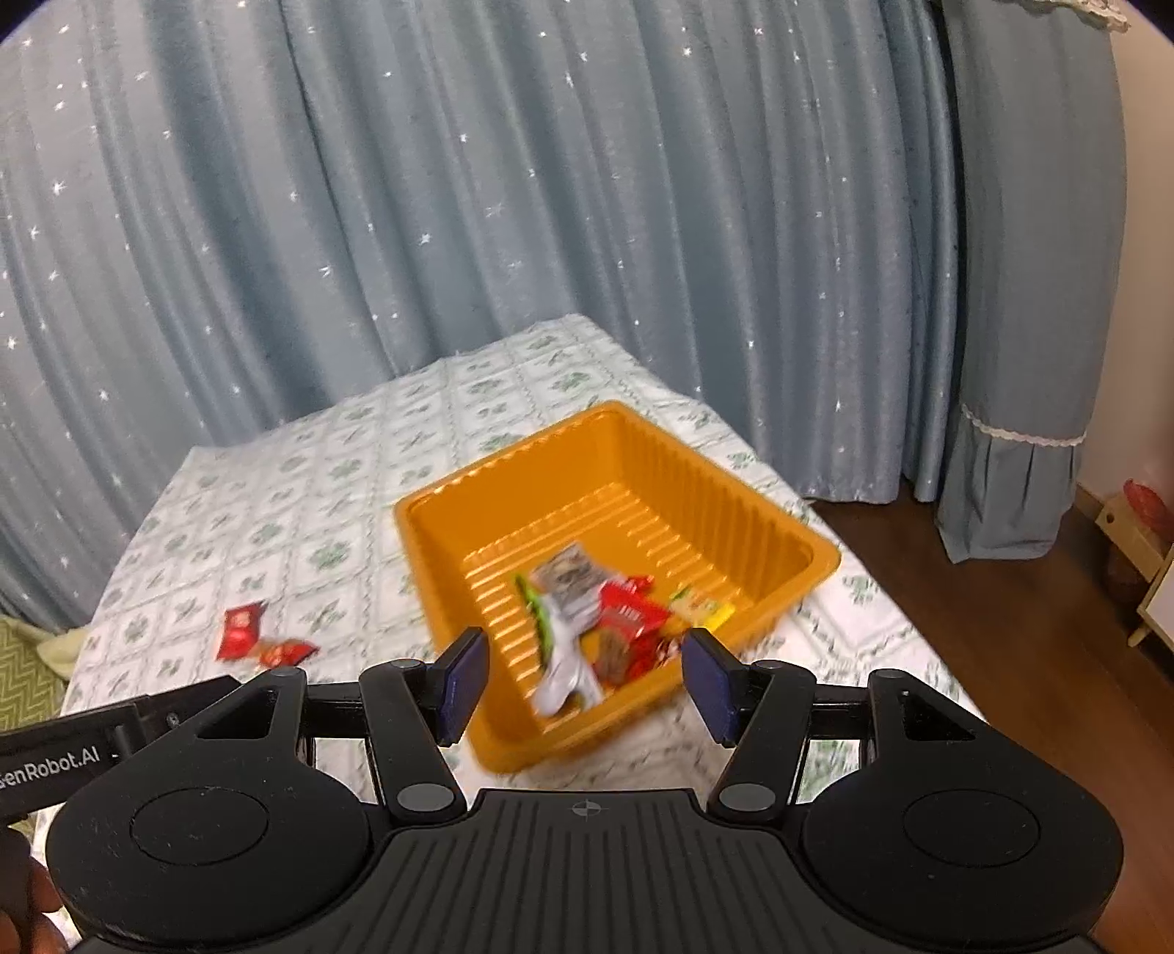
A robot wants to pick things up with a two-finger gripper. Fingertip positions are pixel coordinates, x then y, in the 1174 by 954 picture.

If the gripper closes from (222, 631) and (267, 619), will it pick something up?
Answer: Yes

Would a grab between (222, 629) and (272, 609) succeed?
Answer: Yes

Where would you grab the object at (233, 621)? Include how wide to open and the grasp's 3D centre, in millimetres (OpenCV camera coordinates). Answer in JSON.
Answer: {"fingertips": [[217, 640], [270, 630]], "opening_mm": 74, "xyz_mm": [-323, 120, 437]}

